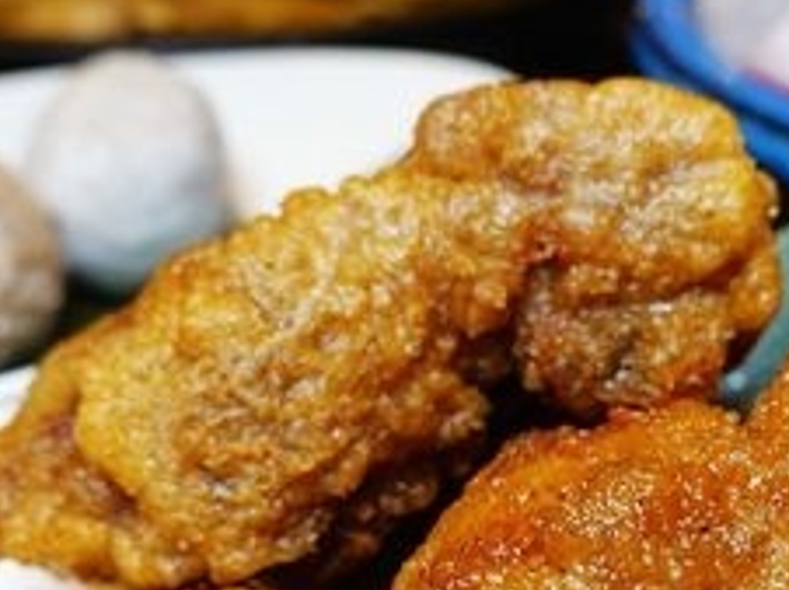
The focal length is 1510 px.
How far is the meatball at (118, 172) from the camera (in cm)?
29.3
